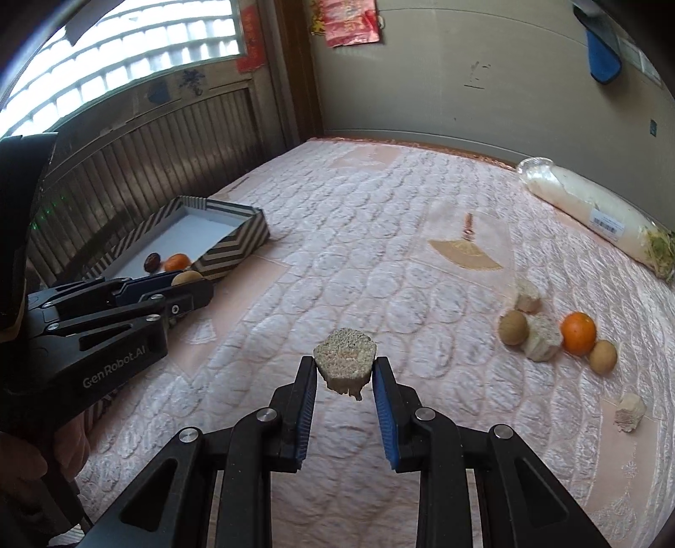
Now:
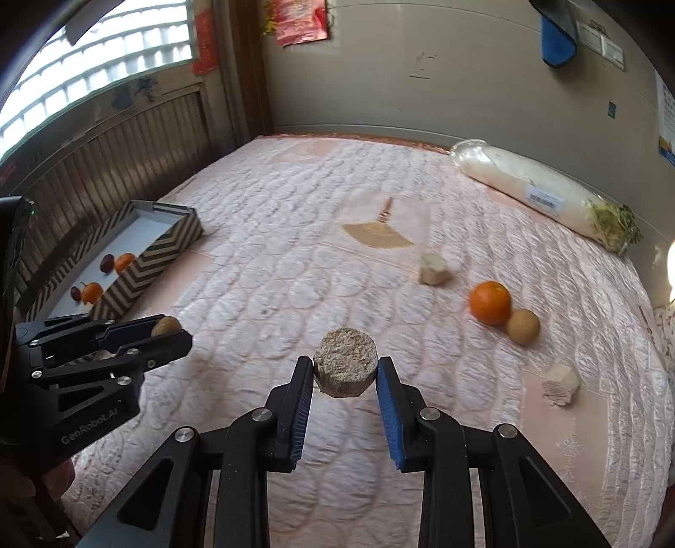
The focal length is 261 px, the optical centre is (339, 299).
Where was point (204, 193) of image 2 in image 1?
[263, 194]
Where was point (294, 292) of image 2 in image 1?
[392, 315]
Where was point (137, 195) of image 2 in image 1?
[183, 192]
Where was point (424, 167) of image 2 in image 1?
[492, 182]
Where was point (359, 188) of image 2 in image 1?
[436, 201]
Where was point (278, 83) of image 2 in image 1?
[328, 85]
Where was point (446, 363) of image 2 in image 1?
[543, 393]
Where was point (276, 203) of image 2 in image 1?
[351, 211]
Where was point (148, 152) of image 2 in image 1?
[195, 147]
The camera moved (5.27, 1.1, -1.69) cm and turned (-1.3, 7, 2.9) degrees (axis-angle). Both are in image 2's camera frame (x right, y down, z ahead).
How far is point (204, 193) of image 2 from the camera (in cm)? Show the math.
Match in image 1: (263, 194)
Lens distortion: too large to triangulate
Depth ≈ 36.3 cm
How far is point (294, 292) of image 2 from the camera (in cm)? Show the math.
Match in image 1: (392, 315)
Lens distortion: small
Corrected for the turn = (392, 315) rotated by (1.3, -7, -2.9) degrees = (360, 307)
Disparity in x = 360 − 294 = 66 px
Pixels from centre = 360 − 339 = 21 px
Depth = (focal length × move right − pixels from centre × move ahead) ÷ disparity = (261 × 5.27 − 21 × (-1.69)) ÷ 66 = (1375.47 − (-35.49)) ÷ 66 = 1410.96 ÷ 66 = 21.4 cm
